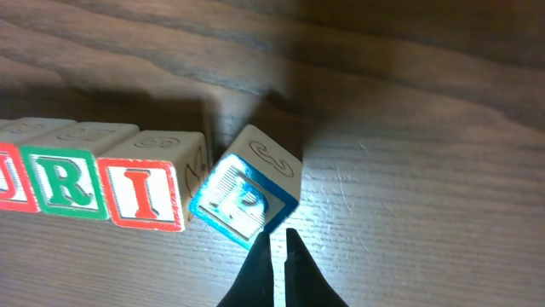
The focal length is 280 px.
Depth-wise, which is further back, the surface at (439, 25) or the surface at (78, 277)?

the surface at (78, 277)

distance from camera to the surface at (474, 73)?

around 9.6 cm

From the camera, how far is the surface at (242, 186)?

around 9.3 cm

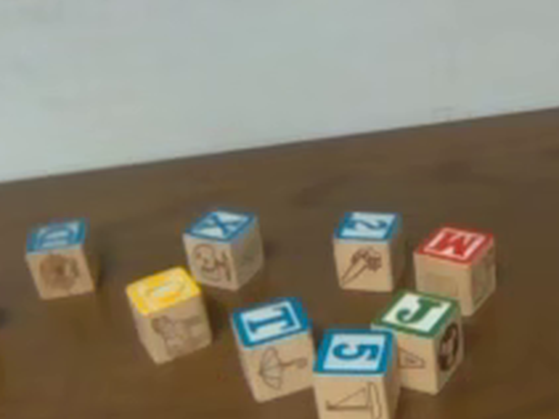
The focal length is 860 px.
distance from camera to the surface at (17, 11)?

around 58.8 cm

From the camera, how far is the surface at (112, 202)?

around 58.5 cm

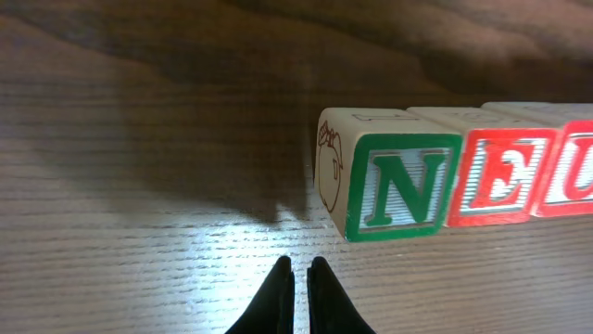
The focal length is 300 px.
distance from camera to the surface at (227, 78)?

around 8.6 cm

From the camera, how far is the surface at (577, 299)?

around 16.7 cm

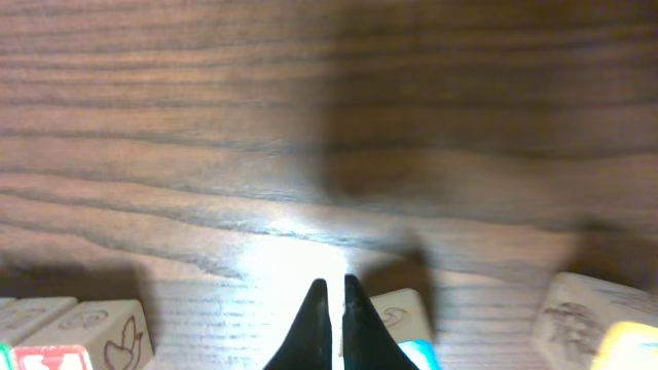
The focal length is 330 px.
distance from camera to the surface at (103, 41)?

around 12.3 cm

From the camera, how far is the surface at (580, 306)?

around 10.6 cm

